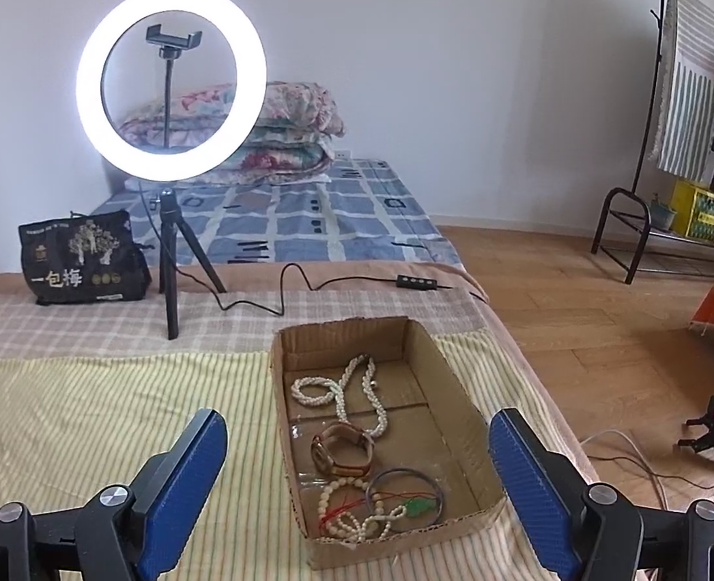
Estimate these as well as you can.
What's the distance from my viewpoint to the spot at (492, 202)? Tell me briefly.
Looks like 187.4 cm.
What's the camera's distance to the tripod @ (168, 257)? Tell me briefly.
Maybe 51.3 cm.
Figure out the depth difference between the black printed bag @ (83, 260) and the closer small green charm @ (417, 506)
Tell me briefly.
About 23.1 cm.
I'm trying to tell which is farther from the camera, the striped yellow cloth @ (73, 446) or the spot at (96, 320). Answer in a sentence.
The spot at (96, 320) is the more distant one.
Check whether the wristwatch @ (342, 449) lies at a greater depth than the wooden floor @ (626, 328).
No.
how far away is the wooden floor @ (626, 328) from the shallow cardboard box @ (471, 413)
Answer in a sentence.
I get 122.2 cm.
